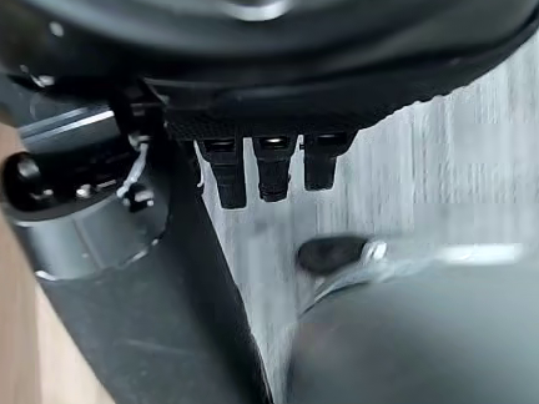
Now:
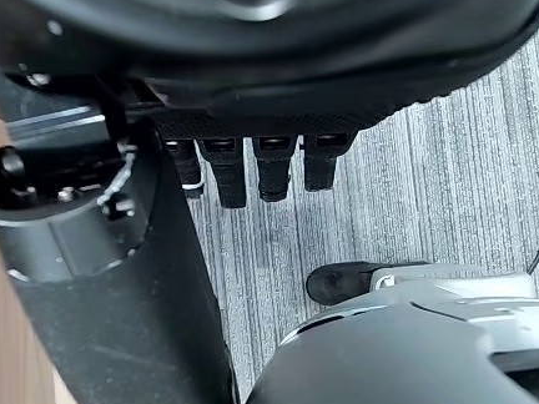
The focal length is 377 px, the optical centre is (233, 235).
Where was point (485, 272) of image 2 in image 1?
[476, 246]
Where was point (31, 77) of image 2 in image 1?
on the gripper
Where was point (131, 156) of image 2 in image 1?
on the gripper
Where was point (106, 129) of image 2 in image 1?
on the gripper
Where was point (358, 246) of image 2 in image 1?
[351, 217]
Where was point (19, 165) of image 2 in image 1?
on the gripper
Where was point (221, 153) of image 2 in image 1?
on the gripper
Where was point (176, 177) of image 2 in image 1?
on the gripper
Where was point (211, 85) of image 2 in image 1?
on the gripper
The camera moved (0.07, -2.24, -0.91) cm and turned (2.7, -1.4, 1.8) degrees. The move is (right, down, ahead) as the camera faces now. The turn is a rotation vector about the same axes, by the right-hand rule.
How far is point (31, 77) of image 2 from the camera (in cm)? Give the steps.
Same point in image 1: it moves with the camera, so can't triangulate
Estimated depth ≈ 5.4 cm
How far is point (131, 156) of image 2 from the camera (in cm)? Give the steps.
Same point in image 1: it moves with the camera, so can't triangulate
Estimated depth ≈ 5.9 cm
